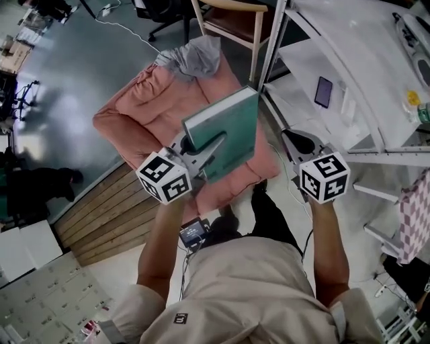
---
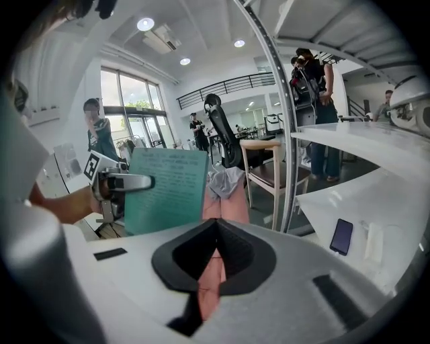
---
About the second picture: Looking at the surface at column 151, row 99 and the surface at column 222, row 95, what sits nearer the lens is the surface at column 151, row 99.
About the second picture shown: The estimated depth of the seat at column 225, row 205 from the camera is 0.53m.
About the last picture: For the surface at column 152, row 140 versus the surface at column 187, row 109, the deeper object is the surface at column 187, row 109.
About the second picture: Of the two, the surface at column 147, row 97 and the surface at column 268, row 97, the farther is the surface at column 268, row 97.
